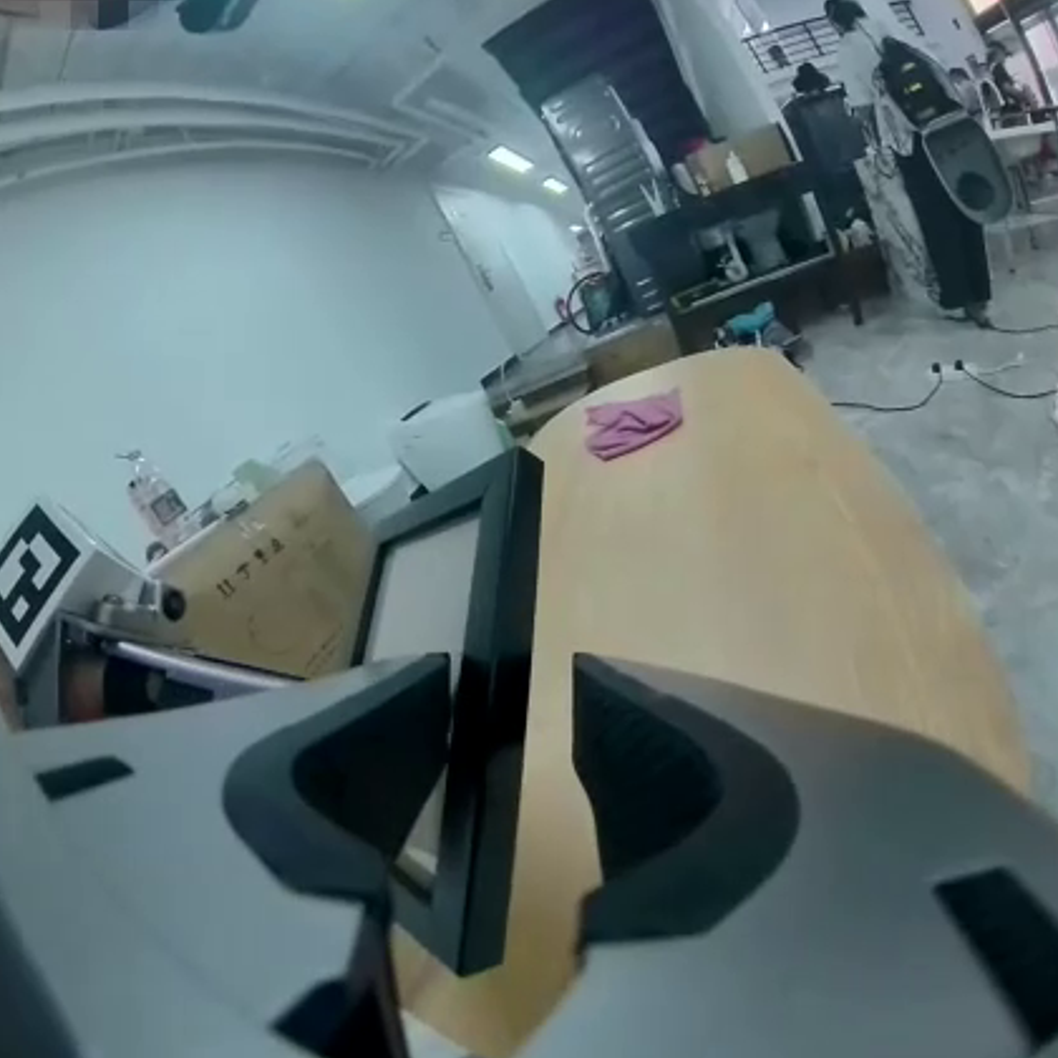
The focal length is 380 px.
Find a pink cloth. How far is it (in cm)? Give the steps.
Position in the image: (625, 424)
Edges: (587, 436), (681, 415)
Size in the image = √((681 - 587)² + (436 - 415)²) = 96 px
Real size ≈ 14.7 cm
Depth = focal length · real size / size in the image = 380 · 14.7 / 96 = 58.2 cm
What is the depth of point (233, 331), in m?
1.549
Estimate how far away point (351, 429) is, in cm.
201.0
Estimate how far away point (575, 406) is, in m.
0.858
